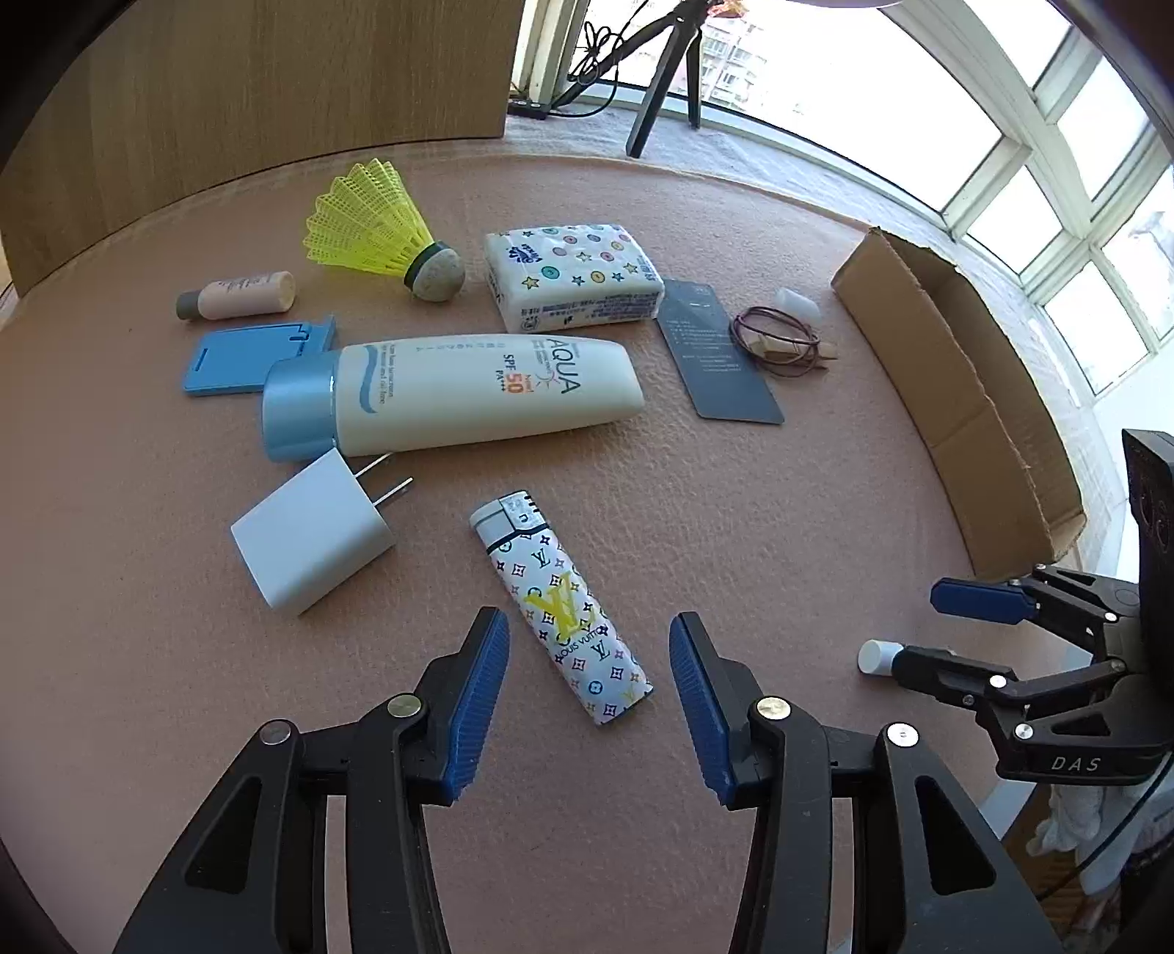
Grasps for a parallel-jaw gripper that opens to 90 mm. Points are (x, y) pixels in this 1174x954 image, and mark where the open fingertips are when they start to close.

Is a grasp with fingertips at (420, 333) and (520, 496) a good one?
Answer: Yes

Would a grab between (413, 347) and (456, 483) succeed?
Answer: Yes

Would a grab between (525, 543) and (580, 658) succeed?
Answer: No

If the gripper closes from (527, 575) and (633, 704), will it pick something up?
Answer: No

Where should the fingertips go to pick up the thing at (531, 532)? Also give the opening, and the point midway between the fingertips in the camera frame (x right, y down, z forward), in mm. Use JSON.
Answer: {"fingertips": [[500, 644], [612, 575]], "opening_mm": 45, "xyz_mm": [-10, 36, 147]}

